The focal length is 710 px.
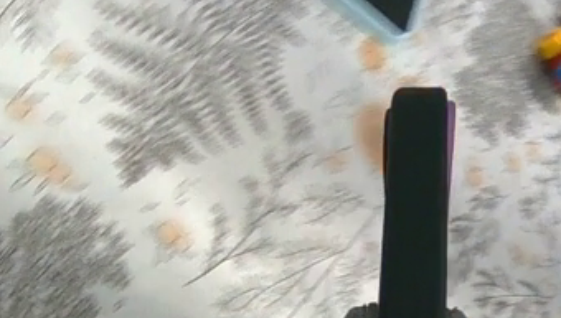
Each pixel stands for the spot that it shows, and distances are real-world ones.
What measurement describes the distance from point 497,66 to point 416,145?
40.5 cm

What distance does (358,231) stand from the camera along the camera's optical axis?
1.303 feet

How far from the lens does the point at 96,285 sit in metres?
0.314

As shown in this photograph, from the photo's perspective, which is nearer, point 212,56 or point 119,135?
point 119,135

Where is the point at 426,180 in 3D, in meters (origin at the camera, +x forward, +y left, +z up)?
(0.136, -0.028, -0.004)

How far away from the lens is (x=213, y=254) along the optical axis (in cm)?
34.7

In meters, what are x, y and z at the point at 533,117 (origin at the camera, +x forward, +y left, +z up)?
(0.523, -0.193, 0.033)

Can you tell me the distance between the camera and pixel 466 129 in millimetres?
476

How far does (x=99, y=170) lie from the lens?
0.332 meters

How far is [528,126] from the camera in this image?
51.6 centimetres

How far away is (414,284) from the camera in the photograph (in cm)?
12.5

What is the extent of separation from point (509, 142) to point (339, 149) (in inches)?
6.24

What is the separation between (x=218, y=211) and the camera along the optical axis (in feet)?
1.167

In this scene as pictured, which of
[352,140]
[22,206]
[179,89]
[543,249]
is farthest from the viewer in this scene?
[543,249]

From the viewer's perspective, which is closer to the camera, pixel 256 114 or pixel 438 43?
pixel 256 114

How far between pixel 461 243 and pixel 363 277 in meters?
0.086

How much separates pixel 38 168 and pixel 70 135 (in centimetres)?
2.1

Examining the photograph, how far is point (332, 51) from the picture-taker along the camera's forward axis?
43.0 cm

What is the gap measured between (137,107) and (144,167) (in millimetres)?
29

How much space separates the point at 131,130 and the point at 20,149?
0.158 feet

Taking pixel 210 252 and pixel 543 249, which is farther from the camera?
pixel 543 249

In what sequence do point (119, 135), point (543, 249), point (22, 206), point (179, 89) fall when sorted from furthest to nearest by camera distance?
point (543, 249), point (179, 89), point (119, 135), point (22, 206)

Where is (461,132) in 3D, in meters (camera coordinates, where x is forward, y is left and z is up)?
(0.472, -0.122, 0.018)
